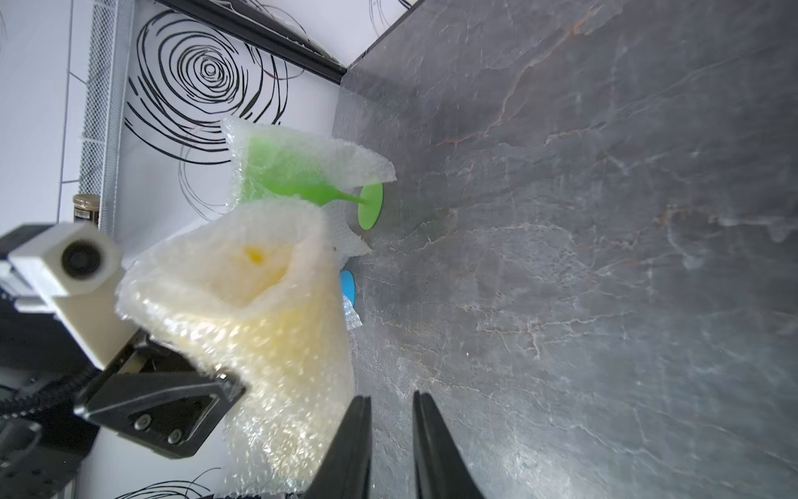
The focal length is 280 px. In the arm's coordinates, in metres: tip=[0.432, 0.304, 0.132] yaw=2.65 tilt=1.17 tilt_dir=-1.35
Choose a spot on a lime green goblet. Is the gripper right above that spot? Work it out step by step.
Lime green goblet: pixel (302, 173)
Spot straight below the gripper: (573, 383)
Gap right in the image ≈ -0.199 m
Gap up in the image ≈ 0.192 m
Image right, in the arm's axes = (cos(yaw), sin(yaw)) = (cos(2.65), sin(2.65)) = (-0.882, 0.472)
Image up, in the arm's axes = (-sin(yaw), cos(yaw)) = (-0.472, -0.882)
Move = gap right × image right + gap up × image up = -0.199 × (-0.882, 0.472) + 0.192 × (-0.472, -0.882) = (0.085, -0.263) m
Goal = tip + move = (0.432, 0.304) + (0.085, -0.263) = (0.517, 0.041) m
Length of the move = √(0.085² + (-0.263)²) = 0.276 m
Lined up (within 0.02 m)? 0.276 ≥ 0.02, so no
